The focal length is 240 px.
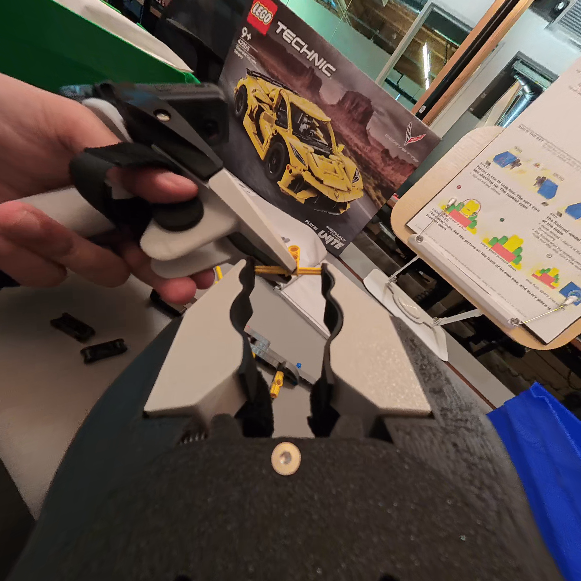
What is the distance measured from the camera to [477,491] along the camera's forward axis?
0.158 ft

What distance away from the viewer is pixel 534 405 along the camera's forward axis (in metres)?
0.313

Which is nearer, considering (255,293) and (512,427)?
(255,293)

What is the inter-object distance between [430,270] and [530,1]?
6.245 feet

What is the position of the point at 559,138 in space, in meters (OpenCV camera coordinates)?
(0.425, -0.240, 0.386)

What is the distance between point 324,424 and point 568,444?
26.2 centimetres

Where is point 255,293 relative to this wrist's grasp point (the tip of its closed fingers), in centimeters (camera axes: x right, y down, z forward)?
(-4.0, 1.9, 13.8)

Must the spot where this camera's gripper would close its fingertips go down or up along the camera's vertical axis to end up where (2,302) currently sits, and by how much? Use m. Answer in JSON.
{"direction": "down", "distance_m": 0.022}

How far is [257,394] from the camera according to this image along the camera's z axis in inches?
7.72

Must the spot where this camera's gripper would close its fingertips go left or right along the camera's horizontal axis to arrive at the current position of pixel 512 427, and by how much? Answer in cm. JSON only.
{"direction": "right", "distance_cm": 29.1}

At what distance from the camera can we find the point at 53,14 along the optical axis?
0.270 m

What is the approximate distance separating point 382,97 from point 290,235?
0.863ft

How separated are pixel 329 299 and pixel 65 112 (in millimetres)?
149

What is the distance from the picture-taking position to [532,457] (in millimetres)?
271

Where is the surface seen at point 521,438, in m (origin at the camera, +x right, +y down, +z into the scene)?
(0.282, 0.180, 0.298)

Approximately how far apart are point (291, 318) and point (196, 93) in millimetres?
227

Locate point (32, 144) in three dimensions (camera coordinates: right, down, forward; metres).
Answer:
(-0.121, -0.069, 0.115)

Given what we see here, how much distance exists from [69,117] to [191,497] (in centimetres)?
16.1

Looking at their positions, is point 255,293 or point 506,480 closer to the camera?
point 506,480

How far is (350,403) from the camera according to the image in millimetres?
68

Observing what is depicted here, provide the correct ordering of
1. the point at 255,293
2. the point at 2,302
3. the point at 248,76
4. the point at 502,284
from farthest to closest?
the point at 248,76
the point at 502,284
the point at 255,293
the point at 2,302

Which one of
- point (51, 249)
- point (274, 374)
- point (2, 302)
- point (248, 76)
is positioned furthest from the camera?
point (248, 76)

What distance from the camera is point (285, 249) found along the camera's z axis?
136mm

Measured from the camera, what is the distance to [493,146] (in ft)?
1.334

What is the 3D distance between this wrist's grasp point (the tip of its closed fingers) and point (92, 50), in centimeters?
41.9

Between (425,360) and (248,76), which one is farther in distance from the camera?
(248,76)

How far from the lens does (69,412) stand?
132 millimetres
